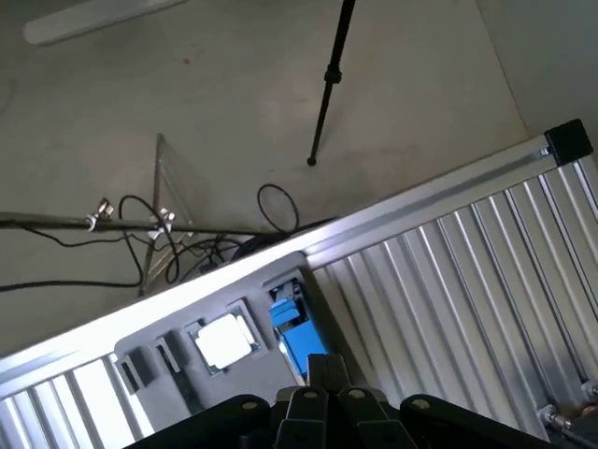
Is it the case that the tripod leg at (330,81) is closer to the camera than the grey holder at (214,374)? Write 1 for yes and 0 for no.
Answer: 0
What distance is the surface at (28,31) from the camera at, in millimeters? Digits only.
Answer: 1202
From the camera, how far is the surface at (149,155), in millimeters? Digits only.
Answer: 1203
